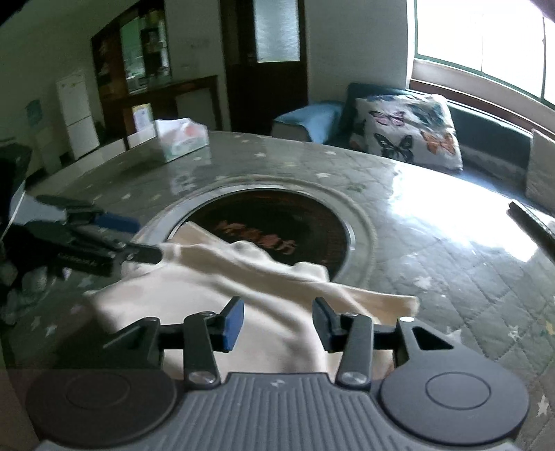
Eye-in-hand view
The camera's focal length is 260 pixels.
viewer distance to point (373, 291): 0.24 m
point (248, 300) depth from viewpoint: 0.23 m
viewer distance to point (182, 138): 0.54 m
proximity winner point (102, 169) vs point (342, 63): point (102, 169)
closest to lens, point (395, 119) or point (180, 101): point (395, 119)
